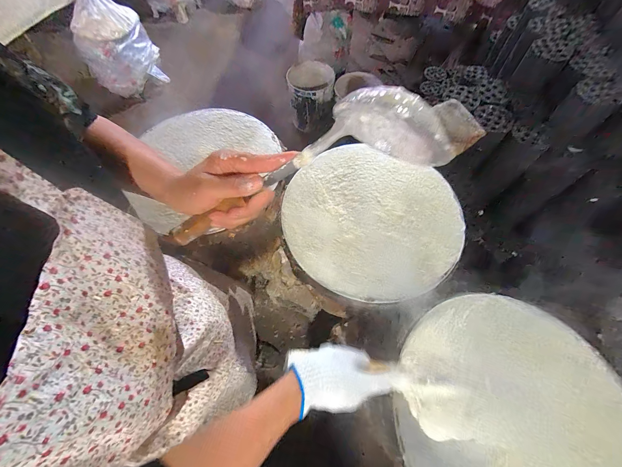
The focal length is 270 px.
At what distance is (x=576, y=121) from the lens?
2.159 feet

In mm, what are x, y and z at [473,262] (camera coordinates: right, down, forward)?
(565, 99, 935)

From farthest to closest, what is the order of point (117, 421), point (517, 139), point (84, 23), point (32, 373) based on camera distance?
point (84, 23) → point (517, 139) → point (117, 421) → point (32, 373)

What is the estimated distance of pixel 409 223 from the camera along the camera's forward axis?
57.8 cm

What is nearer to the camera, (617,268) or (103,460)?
(103,460)

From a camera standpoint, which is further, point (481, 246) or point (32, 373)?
point (481, 246)

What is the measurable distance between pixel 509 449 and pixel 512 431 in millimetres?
26

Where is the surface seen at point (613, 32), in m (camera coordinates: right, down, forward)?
(0.817, -0.542, 0.726)

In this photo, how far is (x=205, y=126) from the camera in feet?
2.44

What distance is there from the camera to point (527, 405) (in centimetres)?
43.0

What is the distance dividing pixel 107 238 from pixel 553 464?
661mm

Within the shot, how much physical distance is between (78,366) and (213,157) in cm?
21.1

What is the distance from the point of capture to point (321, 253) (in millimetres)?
556

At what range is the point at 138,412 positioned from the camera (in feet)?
0.73

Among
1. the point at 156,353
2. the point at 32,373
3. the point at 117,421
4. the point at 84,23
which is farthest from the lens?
the point at 84,23

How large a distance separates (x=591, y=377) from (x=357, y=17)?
2047mm

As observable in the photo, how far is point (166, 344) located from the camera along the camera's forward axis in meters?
0.27

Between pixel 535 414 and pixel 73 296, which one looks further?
pixel 535 414

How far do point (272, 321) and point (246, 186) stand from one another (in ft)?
3.87

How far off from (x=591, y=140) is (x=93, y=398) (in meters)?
1.00

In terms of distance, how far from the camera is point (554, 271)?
2.603 ft

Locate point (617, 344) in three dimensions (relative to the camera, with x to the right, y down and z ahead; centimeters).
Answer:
(63.4, 22.8, 55.6)

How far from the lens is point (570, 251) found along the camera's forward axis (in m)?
0.76
